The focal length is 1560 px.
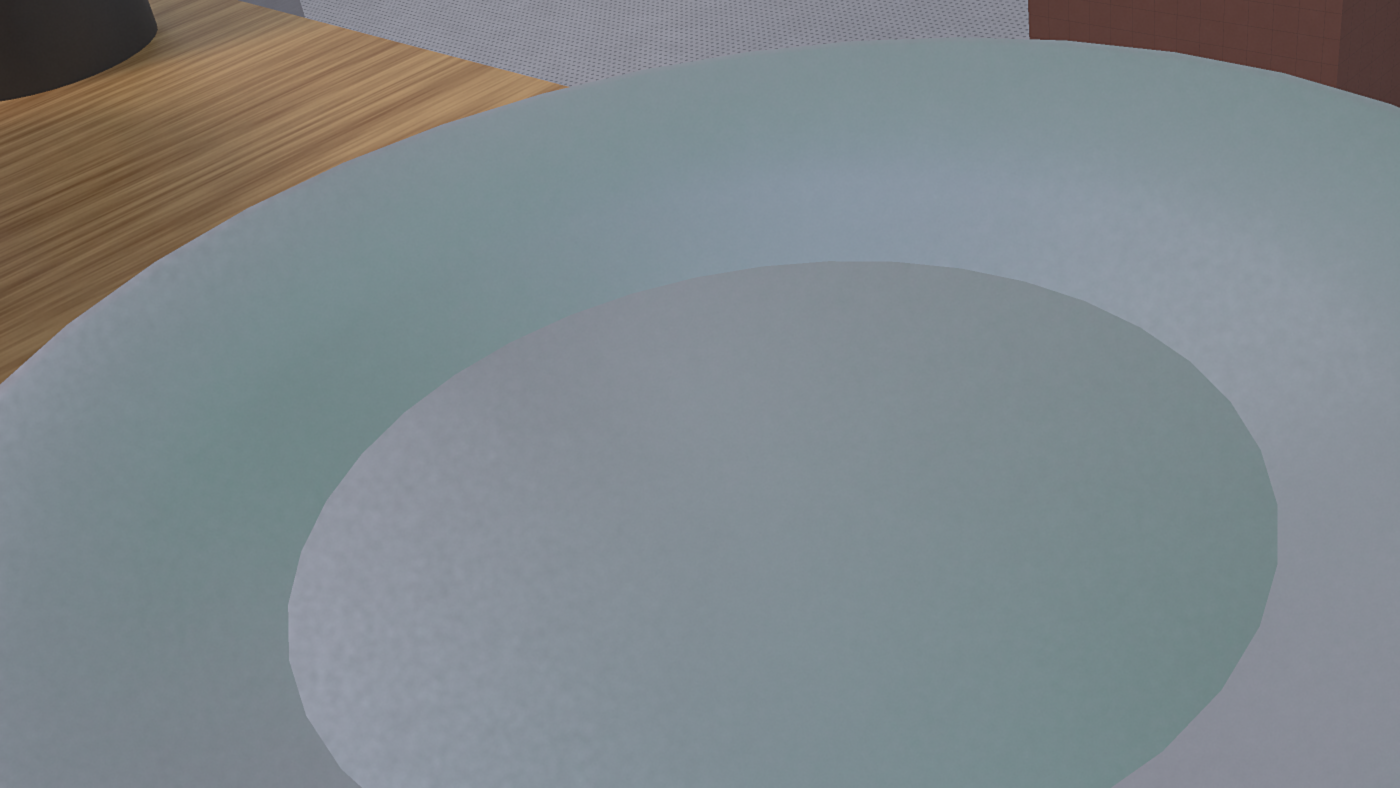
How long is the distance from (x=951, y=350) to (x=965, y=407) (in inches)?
0.56

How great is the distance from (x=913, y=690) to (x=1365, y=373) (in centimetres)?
7.3

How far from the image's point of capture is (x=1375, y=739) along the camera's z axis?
0.469 feet

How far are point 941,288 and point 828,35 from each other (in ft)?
8.76

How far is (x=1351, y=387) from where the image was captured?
19.1cm

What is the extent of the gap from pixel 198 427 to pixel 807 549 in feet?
0.29

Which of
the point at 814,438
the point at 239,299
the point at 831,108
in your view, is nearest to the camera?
the point at 814,438

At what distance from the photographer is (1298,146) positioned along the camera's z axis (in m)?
0.22

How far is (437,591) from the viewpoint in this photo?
0.19 m

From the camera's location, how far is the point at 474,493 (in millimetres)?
209

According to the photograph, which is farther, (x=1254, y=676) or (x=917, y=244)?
(x=917, y=244)

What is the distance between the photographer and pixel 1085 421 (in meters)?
0.20

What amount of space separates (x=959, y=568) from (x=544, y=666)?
1.94 inches

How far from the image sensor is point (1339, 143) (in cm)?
22.1

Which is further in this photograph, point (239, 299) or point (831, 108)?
point (831, 108)

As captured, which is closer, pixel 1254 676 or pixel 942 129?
pixel 1254 676

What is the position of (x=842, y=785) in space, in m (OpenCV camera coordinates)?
(0.014, 0.039, 0.157)

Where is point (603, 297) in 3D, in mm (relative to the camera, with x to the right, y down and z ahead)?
(-15, -15, 247)

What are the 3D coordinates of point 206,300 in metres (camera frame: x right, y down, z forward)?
(-0.075, -0.014, 0.237)

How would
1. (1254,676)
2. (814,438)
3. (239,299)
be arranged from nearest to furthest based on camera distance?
(1254,676), (814,438), (239,299)

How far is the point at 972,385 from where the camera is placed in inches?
8.33

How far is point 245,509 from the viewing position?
0.21m

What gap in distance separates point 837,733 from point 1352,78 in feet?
4.13
